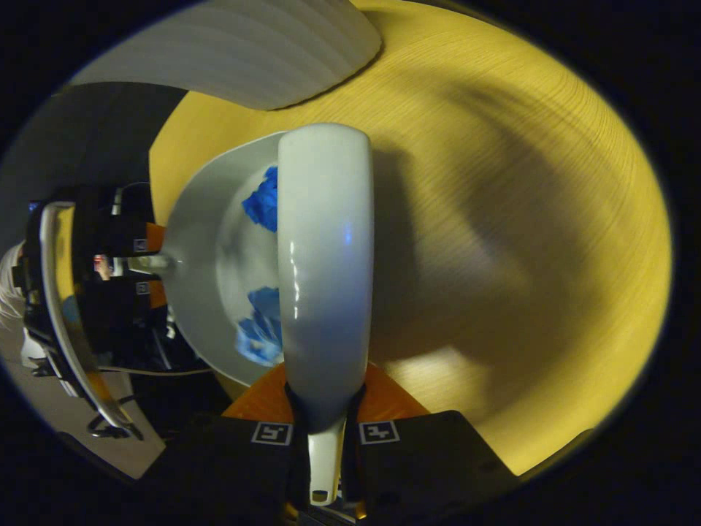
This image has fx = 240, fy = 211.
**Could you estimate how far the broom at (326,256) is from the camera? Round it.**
Estimated at 9 centimetres.

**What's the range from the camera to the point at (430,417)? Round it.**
Close to 8 centimetres.

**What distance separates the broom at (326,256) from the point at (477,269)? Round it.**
My estimate is 13 centimetres.

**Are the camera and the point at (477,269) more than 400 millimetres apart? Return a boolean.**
False

